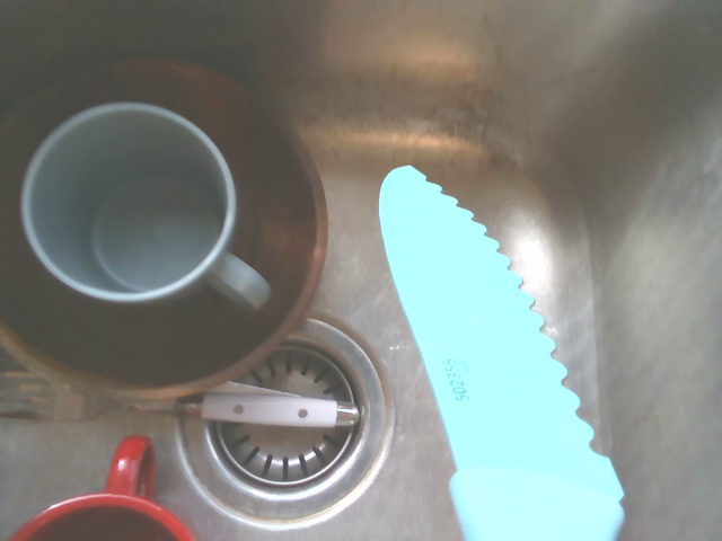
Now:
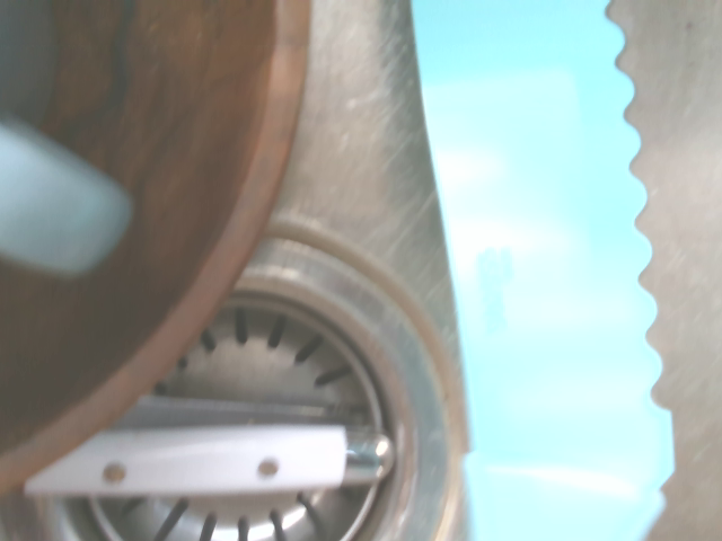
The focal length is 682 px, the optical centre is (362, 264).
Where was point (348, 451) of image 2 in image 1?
[338, 409]
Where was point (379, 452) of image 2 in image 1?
[353, 412]
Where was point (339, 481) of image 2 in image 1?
[333, 424]
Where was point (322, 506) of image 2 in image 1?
[324, 450]
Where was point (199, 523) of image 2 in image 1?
[265, 456]
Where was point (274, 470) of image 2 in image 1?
[305, 415]
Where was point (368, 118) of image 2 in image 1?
[350, 265]
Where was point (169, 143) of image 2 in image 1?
[272, 272]
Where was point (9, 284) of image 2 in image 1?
[205, 326]
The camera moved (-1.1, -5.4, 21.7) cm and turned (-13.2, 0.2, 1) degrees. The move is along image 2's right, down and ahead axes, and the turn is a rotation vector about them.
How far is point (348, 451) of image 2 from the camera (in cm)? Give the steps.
In image 1: (338, 409)
Lens distortion: small
With the camera's turn undone = (338, 409) rotated by (13.2, -0.2, -1) degrees = (337, 250)
Shift in y = 250 - 451 = -201 px
Pixels from centre = 250 - 264 = -14 px
Depth = (focal length * move down - pixels from centre * move ahead) / shift = (682 * (-5.4) - (-14) * 21.7) / (-201) = (-3682.8 - (-303.8)) / (-201) = -3379 / (-201) = 16.8 cm
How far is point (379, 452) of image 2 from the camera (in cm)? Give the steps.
In image 1: (353, 412)
Lens distortion: small
With the camera's turn undone = (353, 412) rotated by (13.2, -0.2, -1) degrees = (352, 253)
Shift in y = 253 - 452 = -199 px
Pixels from centre = 253 - 264 = -11 px
Depth = (focal length * move down - pixels from centre * move ahead) / shift = (682 * (-5.4) - (-11) * 21.7) / (-199) = (-3682.8 - (-238.7)) / (-199) = -3444.1 / (-199) = 17.3 cm
